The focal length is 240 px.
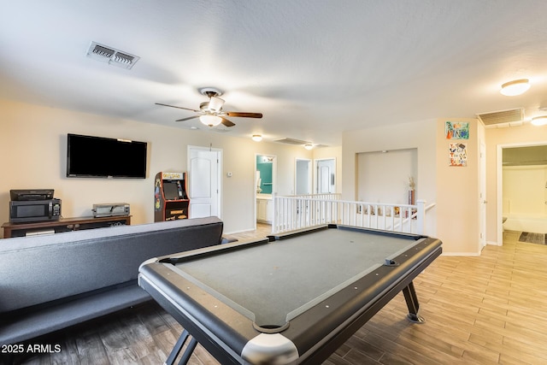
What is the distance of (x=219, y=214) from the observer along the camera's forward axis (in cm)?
570

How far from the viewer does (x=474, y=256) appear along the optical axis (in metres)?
4.14

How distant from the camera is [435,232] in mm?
4215

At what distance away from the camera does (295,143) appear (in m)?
6.86

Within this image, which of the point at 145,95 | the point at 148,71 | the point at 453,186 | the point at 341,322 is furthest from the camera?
the point at 453,186

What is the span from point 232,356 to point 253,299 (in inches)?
13.5

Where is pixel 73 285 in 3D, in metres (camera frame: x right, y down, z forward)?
(-1.45, 0.75, 1.77)

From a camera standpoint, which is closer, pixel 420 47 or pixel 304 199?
pixel 420 47

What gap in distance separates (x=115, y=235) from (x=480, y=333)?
311cm

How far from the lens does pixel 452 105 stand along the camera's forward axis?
345 cm

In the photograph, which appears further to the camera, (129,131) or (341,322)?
(129,131)

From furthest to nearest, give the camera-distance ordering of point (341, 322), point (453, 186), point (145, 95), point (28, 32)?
point (453, 186) > point (145, 95) > point (28, 32) > point (341, 322)

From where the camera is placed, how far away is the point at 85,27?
1760 mm

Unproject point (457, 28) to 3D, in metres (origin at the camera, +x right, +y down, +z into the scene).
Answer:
(1.29, -1.07, 1.70)

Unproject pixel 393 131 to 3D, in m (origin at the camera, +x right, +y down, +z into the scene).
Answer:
(2.30, -0.98, 4.68)

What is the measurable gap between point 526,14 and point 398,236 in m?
1.85

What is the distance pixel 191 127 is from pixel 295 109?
7.91 ft

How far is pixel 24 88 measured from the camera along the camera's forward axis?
2904mm

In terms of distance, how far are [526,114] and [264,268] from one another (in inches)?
191

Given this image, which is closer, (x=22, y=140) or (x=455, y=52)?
(x=455, y=52)

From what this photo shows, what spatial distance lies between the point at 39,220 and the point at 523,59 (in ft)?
18.7

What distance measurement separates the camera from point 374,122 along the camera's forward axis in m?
4.49

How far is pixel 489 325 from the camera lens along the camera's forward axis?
2170 mm
